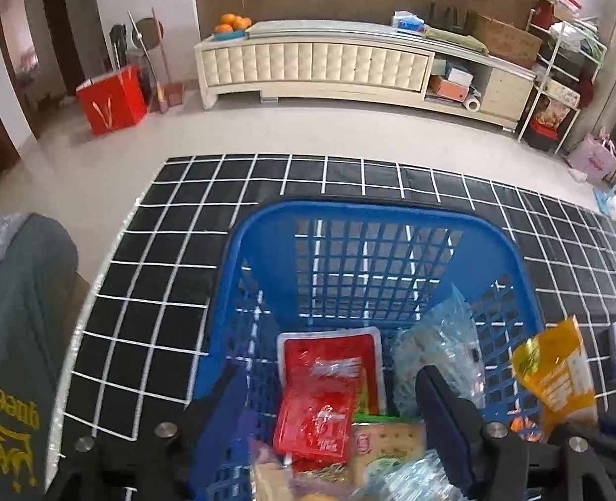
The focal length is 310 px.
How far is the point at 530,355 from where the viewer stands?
0.321ft

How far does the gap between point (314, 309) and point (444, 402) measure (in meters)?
0.192

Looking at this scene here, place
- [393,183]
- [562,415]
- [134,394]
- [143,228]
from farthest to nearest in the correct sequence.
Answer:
[393,183] > [143,228] > [134,394] > [562,415]

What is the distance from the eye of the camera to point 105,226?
1.002m

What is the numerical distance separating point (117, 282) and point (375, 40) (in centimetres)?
142.0

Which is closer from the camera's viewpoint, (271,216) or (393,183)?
(271,216)

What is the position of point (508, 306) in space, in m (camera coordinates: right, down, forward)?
(0.124, 0.031, 0.156)

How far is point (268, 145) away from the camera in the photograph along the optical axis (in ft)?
4.029

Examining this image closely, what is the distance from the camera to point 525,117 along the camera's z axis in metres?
1.283

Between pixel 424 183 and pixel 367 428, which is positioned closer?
pixel 367 428

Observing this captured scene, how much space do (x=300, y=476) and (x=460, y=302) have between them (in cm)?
17.8

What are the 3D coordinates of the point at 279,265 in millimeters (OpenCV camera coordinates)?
(-20, 10, 207)

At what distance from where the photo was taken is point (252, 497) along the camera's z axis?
0.435ft

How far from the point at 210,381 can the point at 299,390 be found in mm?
116

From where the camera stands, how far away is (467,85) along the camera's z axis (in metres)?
1.250

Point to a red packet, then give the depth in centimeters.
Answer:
(320,412), 20.6 centimeters

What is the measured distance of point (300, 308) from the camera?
25.5cm

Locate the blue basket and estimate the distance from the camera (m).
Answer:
(377, 214), 0.180 m

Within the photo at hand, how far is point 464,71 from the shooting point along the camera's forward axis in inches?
47.42
